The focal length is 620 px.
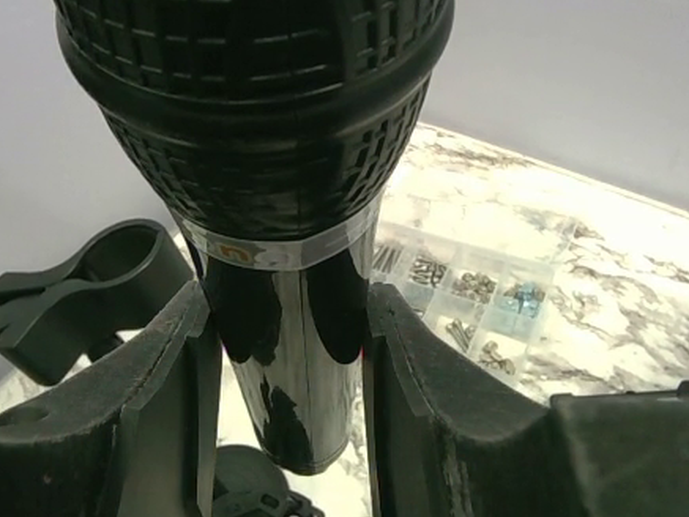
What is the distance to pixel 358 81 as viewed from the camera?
0.07m

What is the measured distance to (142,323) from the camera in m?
0.32

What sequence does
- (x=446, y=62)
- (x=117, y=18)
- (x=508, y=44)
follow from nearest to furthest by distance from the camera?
(x=117, y=18), (x=508, y=44), (x=446, y=62)

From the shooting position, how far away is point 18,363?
29.9 centimetres

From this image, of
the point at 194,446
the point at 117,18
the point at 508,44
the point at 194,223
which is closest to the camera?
the point at 117,18

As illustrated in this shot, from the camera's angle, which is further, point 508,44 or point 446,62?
point 446,62

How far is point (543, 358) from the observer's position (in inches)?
23.69

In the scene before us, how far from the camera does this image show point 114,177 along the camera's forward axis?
724 millimetres

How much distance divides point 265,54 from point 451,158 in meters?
0.76

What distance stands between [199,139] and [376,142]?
0.02 meters

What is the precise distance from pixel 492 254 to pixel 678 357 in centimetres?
20.0

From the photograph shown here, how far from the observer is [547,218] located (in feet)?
2.33

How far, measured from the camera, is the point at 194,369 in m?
0.11

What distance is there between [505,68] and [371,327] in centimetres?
66.4

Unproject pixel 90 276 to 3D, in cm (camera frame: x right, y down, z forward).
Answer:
(-13.1, 0.9, 31.5)

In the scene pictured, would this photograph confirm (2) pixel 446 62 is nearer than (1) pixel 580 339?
No

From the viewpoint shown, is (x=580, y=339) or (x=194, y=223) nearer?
(x=194, y=223)

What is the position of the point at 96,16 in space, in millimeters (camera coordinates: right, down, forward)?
(-25, -24, 60)

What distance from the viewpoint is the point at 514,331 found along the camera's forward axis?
0.62 m

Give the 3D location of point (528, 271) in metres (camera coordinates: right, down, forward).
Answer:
(0.194, 0.013, 0.662)

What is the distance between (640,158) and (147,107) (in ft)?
2.34

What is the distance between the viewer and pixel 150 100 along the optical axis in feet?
0.21

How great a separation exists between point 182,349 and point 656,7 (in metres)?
0.61
